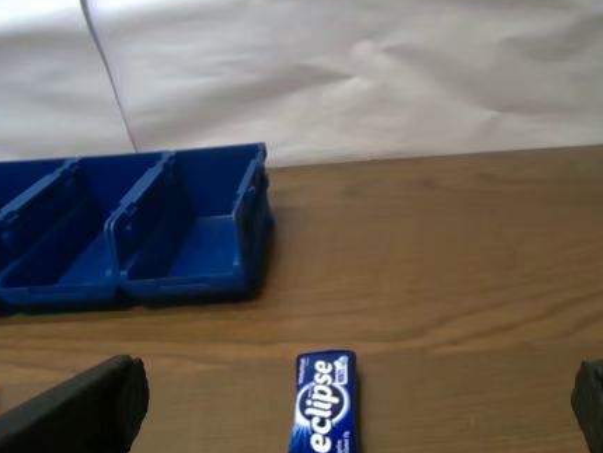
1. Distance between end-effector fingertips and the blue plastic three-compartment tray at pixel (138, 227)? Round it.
13 in.
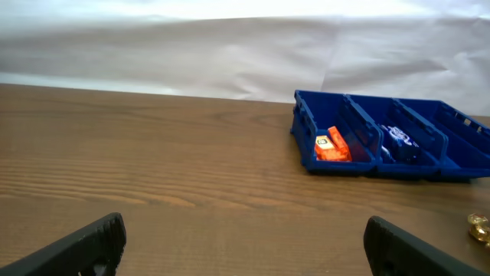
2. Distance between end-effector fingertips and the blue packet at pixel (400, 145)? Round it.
16 in.
